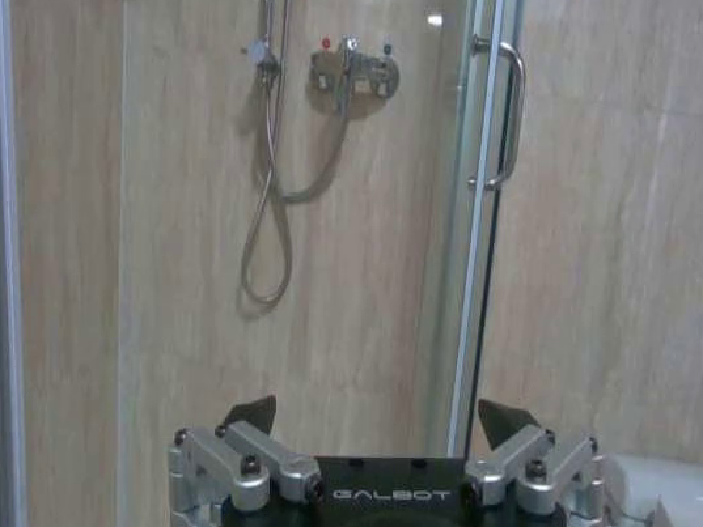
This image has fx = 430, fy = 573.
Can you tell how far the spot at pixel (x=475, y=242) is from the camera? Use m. 0.593 m
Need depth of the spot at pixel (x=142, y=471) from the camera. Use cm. 109.7 cm
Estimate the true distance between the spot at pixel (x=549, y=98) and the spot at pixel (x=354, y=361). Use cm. 64.4 cm
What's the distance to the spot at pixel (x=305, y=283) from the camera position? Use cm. 103.3 cm
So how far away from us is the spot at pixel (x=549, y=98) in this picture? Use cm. 97.3 cm
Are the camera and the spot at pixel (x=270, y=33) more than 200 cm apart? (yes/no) No
